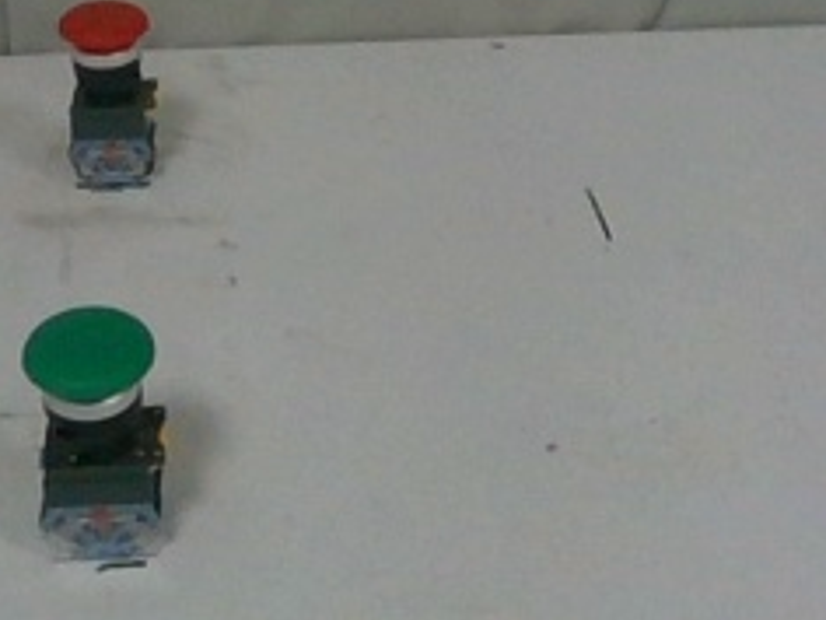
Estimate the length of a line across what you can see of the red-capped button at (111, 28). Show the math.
Physical size ≈ 3.7 cm
Endpoints: (61, 28), (148, 28)
Size in pixels = 148 - 61 = 87 px
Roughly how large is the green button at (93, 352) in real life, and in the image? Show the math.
Physical size ≈ 3.6 cm
Endpoints: (30, 374), (149, 334)
Size in pixels = √((149 - 30)² + (374 - 334)²) = 126 px
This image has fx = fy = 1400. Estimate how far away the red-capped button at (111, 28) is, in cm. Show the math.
Distance from the camera = focal length · physical size / size in pixels = 1400 · 3.7 / 87 = 59.5 cm
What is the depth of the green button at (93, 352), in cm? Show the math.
Distance from the camera = focal length · physical size / size in pixels = 1400 · 3.6 / 126 = 40.0 cm
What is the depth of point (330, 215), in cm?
58.8
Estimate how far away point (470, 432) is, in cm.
47.4
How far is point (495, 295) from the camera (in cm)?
53.8
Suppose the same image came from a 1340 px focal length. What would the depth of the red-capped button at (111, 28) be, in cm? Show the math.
Distance from the camera = focal length · physical size / size in pixels = 1340 · 3.7 / 87 = 57.0 cm
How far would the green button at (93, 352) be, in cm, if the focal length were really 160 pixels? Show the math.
Distance from the camera = focal length · physical size / size in pixels = 160 · 3.6 / 126 = 4.6 cm
